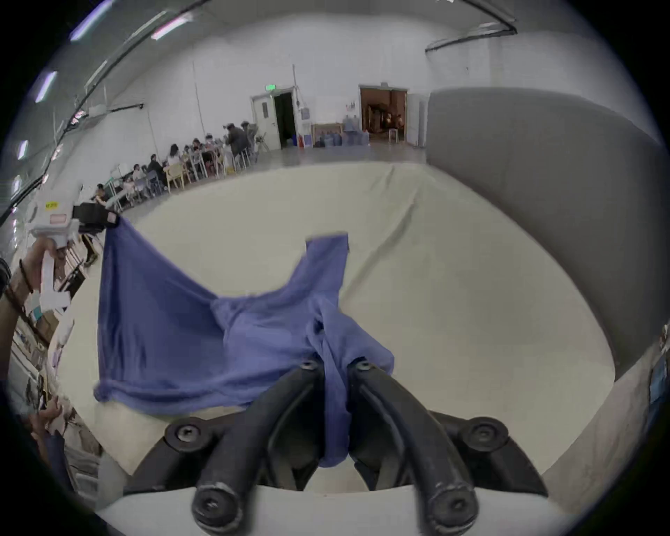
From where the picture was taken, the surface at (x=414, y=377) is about 22.6 cm away.
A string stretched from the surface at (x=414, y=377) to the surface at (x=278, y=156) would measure 605.2 cm.
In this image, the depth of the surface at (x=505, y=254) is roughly 39.3 cm.
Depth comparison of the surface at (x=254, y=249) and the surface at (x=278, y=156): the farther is the surface at (x=278, y=156).
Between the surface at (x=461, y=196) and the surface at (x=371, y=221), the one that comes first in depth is the surface at (x=371, y=221).
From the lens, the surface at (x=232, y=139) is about 350.4 cm away.
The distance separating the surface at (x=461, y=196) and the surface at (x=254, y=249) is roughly 78.2 cm.
